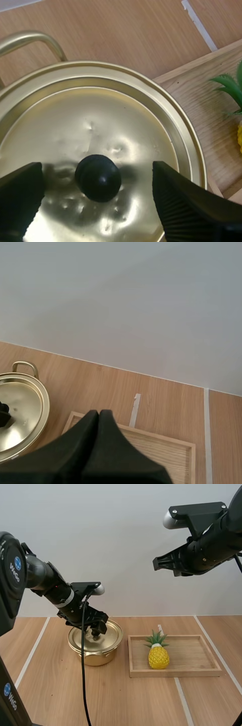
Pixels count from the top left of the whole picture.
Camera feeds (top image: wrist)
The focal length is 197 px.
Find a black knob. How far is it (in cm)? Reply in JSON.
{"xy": [98, 177], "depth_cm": 10.8}
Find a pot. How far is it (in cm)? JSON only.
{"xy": [137, 128], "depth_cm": 15.2}
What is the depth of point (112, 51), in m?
0.241
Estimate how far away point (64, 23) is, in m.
0.234
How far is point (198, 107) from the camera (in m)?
0.243
